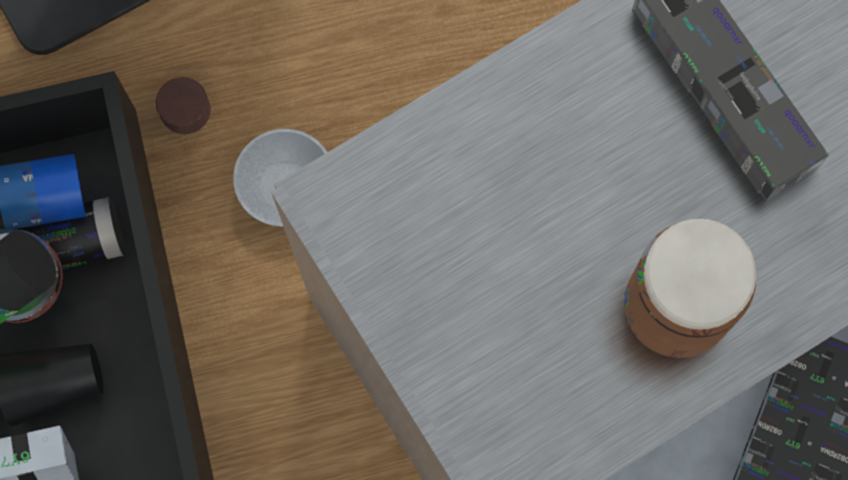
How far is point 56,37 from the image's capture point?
173.1cm

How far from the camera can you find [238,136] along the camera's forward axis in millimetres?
1716

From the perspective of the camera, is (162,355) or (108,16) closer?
(162,355)

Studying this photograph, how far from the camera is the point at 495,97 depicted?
130.1cm

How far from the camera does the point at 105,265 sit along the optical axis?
168.4cm

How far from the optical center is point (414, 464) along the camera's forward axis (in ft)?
5.28

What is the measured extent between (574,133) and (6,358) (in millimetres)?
621

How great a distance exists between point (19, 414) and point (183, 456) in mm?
182

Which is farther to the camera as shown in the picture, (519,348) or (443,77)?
(443,77)

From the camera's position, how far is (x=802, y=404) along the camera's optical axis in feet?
4.42

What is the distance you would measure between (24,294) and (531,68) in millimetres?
510

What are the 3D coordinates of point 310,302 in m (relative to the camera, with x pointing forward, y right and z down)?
(1.677, -0.111, 0.061)

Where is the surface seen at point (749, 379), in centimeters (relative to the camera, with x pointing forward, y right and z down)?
(125.0, 23.6, 10.1)

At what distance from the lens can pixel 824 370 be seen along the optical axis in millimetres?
1354

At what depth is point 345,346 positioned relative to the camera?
155.9 centimetres

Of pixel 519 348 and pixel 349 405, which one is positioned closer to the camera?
pixel 519 348

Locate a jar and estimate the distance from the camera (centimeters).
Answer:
(690, 288), 114.7 centimeters

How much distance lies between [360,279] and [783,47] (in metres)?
0.37
